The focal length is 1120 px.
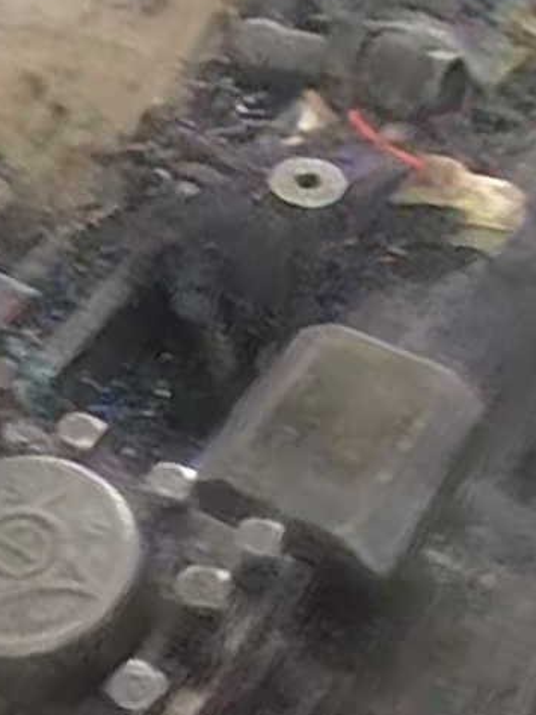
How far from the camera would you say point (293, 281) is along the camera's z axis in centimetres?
81.7

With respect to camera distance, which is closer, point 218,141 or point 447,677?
point 447,677

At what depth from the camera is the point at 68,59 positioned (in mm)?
2485

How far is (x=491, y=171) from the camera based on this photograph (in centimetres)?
87.4

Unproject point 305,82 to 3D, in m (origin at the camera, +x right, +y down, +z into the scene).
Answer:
(0.030, -0.218, 0.888)

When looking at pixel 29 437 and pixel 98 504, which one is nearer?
pixel 98 504

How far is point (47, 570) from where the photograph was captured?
0.389m

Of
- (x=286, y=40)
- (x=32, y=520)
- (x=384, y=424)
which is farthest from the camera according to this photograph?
(x=286, y=40)

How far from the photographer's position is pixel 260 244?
0.818m

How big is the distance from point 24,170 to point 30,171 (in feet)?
0.047

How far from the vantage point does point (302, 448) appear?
0.577m

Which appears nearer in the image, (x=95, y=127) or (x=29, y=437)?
(x=29, y=437)

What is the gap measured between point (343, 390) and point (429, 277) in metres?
0.256

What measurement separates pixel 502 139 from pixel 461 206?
10.2cm

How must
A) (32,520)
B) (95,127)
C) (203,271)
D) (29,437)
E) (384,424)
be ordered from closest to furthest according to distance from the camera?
(32,520)
(29,437)
(384,424)
(203,271)
(95,127)

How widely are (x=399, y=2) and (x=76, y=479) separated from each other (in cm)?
67.2

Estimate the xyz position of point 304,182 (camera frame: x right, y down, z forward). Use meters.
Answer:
(0.021, -0.102, 0.653)

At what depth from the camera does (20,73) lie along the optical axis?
2.401 m

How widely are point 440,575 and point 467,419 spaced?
0.101m

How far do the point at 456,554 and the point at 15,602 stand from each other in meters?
0.346

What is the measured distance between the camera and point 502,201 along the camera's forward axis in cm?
84.9

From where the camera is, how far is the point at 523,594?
0.658 m

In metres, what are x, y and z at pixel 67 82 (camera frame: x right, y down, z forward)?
(-0.454, -0.621, 2.506)
